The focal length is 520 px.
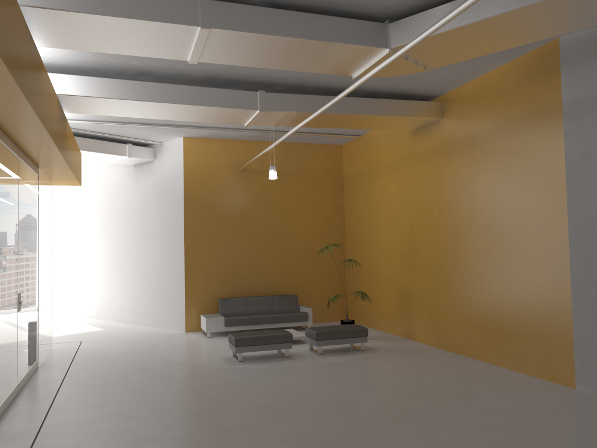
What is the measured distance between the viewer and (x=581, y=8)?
503 cm

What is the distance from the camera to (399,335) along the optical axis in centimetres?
1064

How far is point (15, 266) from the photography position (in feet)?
22.3

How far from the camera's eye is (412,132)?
33.2ft

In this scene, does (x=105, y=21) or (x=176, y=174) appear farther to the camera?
(x=176, y=174)

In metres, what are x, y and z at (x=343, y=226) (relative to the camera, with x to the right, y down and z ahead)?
(1.14, 0.07, 13.20)

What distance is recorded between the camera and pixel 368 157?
1192 centimetres

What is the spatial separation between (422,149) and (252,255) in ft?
15.9

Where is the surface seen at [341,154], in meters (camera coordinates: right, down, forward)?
(1.12, -1.78, 13.30)

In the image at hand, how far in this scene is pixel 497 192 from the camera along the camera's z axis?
25.7 ft

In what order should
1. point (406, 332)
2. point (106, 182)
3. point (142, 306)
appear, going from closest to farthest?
1. point (406, 332)
2. point (142, 306)
3. point (106, 182)

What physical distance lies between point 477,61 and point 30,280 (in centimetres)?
742

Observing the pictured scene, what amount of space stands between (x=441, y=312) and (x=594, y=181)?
370 centimetres

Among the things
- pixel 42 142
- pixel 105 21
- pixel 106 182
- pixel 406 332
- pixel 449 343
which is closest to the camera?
pixel 105 21

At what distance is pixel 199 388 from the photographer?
22.7 ft

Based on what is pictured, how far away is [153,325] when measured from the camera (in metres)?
12.6

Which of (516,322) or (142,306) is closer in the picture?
(516,322)

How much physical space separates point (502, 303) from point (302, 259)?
5.88 m

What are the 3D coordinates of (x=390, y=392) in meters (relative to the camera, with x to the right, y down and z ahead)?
(1.16, 2.13, 6.54)

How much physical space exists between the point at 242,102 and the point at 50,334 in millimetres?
5898

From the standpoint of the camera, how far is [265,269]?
12482 millimetres

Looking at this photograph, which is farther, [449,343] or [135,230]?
[135,230]

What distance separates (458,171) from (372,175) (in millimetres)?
3200
